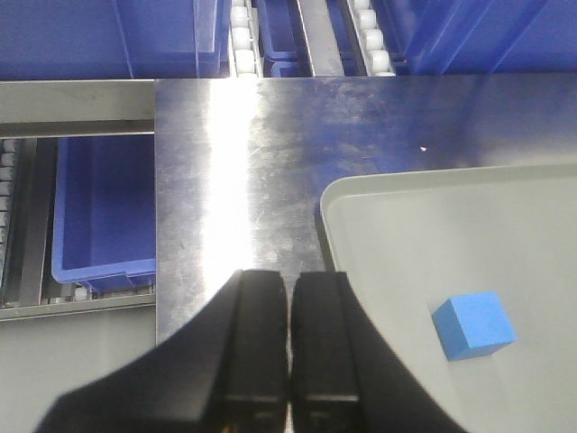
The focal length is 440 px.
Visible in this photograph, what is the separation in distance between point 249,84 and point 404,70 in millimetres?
202

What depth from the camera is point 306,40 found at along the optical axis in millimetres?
516

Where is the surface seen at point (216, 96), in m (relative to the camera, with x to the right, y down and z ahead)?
(-0.062, -0.101, 0.448)

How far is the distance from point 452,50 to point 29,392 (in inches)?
41.10

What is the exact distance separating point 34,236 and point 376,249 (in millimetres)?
836

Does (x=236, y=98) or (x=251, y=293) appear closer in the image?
(x=251, y=293)

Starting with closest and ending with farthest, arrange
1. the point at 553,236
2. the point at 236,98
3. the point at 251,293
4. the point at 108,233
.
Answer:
the point at 251,293
the point at 553,236
the point at 236,98
the point at 108,233

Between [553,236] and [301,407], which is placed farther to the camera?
[553,236]

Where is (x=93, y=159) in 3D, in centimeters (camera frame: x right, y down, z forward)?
(-42.2, -8.5, 102.1)

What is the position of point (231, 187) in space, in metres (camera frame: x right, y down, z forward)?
(-0.041, -0.008, 0.388)

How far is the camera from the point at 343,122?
44.9cm

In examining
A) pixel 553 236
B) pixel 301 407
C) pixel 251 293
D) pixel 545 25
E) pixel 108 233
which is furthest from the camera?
pixel 108 233

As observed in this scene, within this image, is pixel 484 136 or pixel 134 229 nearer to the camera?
pixel 484 136

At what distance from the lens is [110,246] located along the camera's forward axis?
91.6 cm

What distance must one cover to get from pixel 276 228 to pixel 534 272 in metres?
0.210

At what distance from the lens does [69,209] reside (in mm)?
811

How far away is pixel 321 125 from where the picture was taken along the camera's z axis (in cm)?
44.3

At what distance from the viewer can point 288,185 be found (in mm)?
397

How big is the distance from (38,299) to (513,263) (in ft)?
2.839

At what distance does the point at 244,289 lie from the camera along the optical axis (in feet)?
0.349

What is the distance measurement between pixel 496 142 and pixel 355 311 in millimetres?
422

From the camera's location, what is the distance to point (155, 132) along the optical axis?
0.414m

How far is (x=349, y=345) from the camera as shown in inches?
3.38
